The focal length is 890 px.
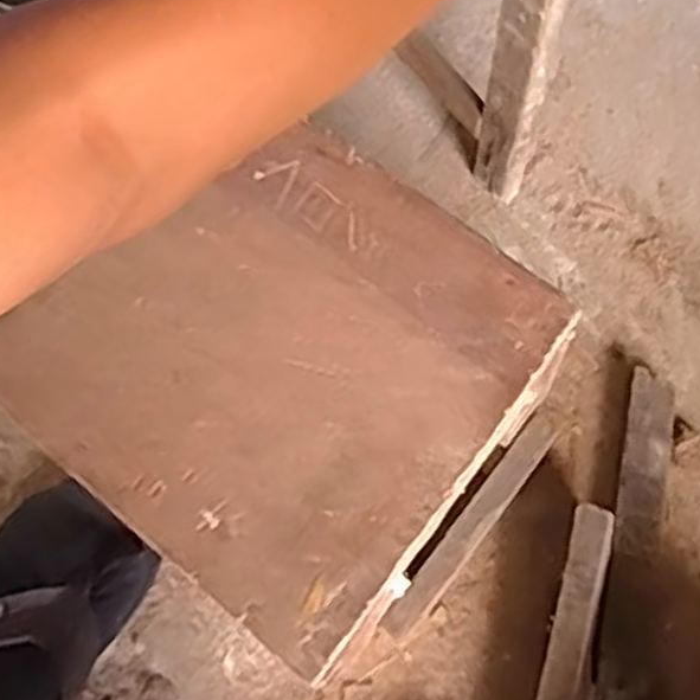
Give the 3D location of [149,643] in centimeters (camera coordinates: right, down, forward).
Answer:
(-12.9, 18.9, 67.0)

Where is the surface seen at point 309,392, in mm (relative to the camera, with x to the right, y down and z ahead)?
(-19, 19, 475)

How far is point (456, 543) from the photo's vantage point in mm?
621

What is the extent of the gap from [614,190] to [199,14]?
1.759 ft

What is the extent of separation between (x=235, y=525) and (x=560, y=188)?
15.97 inches

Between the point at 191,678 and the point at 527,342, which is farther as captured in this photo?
the point at 191,678

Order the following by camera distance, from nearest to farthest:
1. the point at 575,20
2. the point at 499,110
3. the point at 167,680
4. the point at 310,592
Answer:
1. the point at 310,592
2. the point at 499,110
3. the point at 167,680
4. the point at 575,20

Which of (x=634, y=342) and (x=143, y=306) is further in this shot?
(x=634, y=342)

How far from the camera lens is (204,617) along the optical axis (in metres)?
0.665

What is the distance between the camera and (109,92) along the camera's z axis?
0.240 metres

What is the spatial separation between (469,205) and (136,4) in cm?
50.9

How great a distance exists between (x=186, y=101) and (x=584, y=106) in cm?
56.2

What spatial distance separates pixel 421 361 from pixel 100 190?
25.3 cm

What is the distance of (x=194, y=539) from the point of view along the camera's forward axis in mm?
462

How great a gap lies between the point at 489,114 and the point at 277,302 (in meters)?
0.235

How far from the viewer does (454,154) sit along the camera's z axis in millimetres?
739

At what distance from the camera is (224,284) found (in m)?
0.494

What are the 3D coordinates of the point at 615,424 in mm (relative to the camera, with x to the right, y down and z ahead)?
(198, 54, 662)

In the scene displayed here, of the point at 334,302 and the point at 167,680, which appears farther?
the point at 167,680

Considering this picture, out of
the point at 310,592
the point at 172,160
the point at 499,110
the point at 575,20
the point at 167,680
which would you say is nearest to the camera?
the point at 172,160

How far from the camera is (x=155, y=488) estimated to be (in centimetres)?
47.0

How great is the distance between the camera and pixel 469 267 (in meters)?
0.485

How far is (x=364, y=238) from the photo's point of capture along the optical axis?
1.630ft
